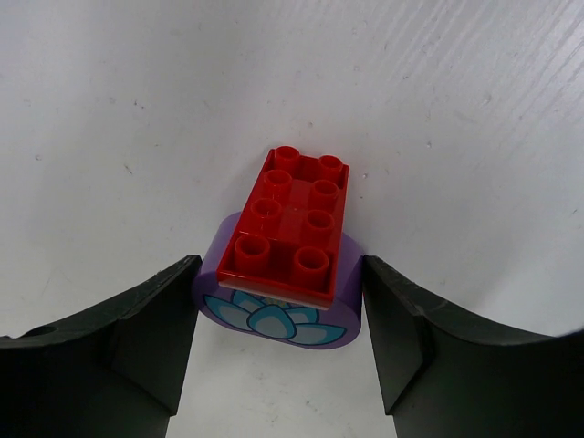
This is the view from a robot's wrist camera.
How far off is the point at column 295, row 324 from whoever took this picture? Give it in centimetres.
11.9 centimetres
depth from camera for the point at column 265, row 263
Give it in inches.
3.9 inches
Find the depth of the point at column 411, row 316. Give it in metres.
0.083 metres
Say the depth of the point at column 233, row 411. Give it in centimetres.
21.1 centimetres
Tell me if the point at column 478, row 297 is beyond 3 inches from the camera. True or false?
true
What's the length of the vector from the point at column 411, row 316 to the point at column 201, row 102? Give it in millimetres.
107 millimetres
